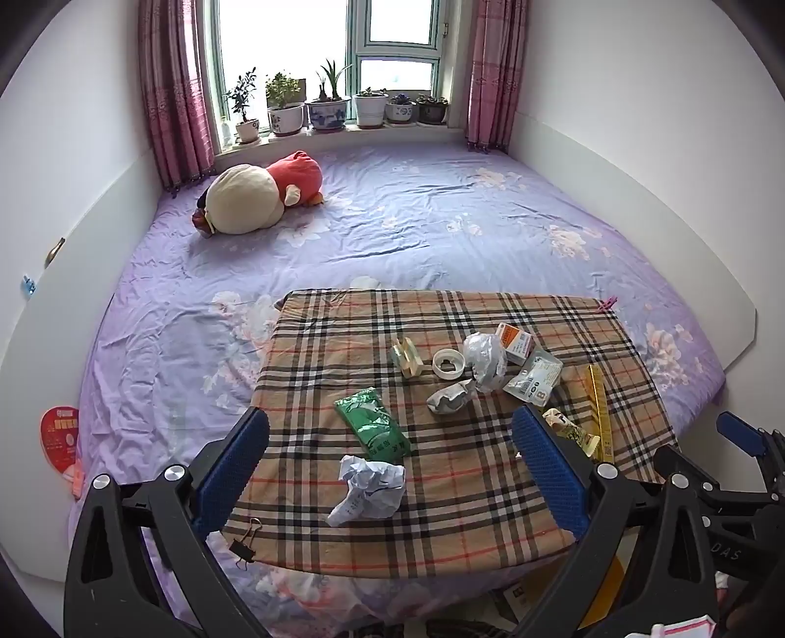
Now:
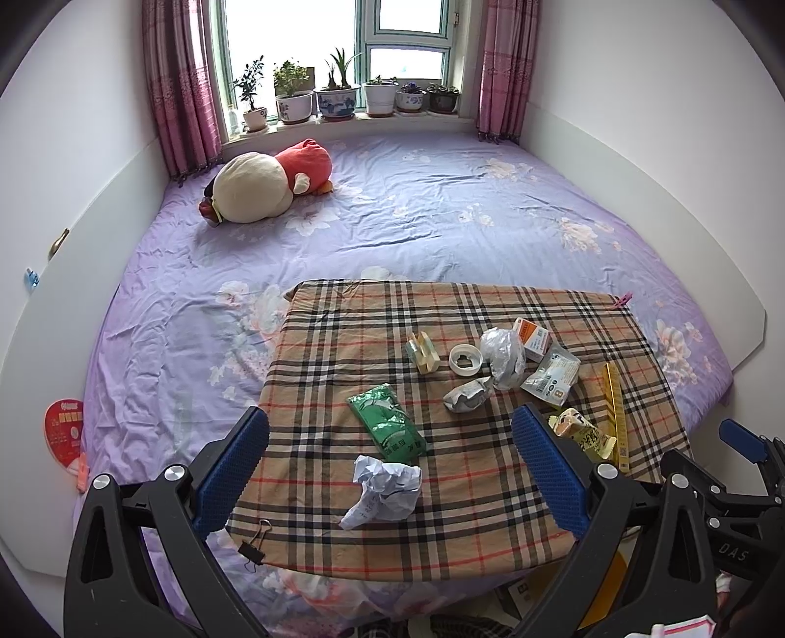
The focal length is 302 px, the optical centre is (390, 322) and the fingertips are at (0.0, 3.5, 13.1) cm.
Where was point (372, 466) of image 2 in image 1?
[356, 464]
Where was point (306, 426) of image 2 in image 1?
[295, 428]
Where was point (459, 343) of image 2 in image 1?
[443, 348]
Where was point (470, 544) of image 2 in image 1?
[455, 541]
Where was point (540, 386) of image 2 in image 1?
[522, 388]
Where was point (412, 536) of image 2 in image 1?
[398, 534]
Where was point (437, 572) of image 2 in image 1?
[423, 569]
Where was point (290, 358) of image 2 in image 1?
[279, 363]
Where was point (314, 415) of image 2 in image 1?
[302, 418]
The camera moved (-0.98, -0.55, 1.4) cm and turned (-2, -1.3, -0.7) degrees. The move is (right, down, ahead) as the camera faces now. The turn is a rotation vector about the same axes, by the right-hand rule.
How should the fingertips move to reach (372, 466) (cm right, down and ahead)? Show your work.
Match in image 1: (356, 464)
Lens distortion: small
With the camera's turn undone = (356, 464) rotated by (2, 1.3, 0.7) degrees = (362, 451)
Parallax in y = 451 - 466 = -15 px
Pixels from centre = 451 - 322 = 129 px
Depth = (focal length * move down - pixels from centre * move ahead) / parallax = (302 * (-0.55) - 129 * 1.4) / (-15) = (-166.1 - 180.6) / (-15) = -346.7 / (-15) = 23.1 cm
Right of the camera: about -1.5 cm
Down from the camera: about 12.0 cm
Offset = (right, down, depth) - fingertips = (-1.5, 12.0, 23.1) - (0.0, 3.5, 13.1) = (-1.5, 8.5, 10.0) cm
Would closing now pinch that exact spot? no
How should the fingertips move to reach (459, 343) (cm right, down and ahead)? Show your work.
Match in image 1: (443, 348)
Lens distortion: small
With the camera's turn undone = (443, 348) rotated by (2, 1.3, 0.7) degrees = (450, 338)
Parallax in x = 450 - 459 = -9 px, too small to triangulate
Estimated depth: about 37.1 cm
Right of the camera = (x - centre x) * depth / focal length = (459 - 390) * 37.1 / 302 = 8.5 cm
Down from the camera = (y - centre y) * depth / focal length = (343 - 322) * 37.1 / 302 = 2.6 cm
Offset = (right, down, depth) - fingertips = (8.5, 2.6, 37.1) - (0.0, 3.5, 13.1) = (8.5, -0.9, 24.0) cm
Would closing now pinch that exact spot? no
